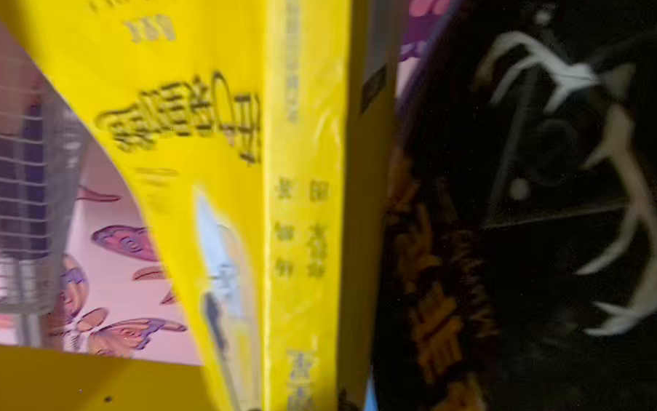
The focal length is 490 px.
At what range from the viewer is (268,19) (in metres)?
0.065

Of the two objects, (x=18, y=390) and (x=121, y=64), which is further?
(x=18, y=390)

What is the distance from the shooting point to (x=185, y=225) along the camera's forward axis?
0.118 metres

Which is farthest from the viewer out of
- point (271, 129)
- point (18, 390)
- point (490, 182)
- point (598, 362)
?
point (18, 390)

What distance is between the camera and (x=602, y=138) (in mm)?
120

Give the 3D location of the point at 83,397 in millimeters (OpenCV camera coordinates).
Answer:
(-207, 149, 416)

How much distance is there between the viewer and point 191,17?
0.092m

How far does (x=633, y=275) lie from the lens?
0.111m

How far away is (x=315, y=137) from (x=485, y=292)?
0.103 m

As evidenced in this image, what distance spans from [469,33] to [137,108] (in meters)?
0.116

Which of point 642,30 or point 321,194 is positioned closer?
point 321,194

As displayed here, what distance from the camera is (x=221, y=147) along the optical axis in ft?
0.338

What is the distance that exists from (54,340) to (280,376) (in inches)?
29.37

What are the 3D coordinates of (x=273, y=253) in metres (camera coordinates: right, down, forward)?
(-0.009, 0.007, 0.075)

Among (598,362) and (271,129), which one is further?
(598,362)

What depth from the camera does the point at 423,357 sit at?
0.181 meters

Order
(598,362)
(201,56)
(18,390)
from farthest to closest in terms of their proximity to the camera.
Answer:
(18,390), (598,362), (201,56)

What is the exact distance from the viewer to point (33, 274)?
0.278 metres

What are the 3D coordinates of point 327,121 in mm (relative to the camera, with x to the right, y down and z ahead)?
(0, -11, 70)

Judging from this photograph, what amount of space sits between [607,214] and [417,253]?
8.1cm

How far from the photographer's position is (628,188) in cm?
11.3

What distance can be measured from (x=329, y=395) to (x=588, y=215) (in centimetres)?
7.8

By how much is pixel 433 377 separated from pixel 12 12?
0.530ft
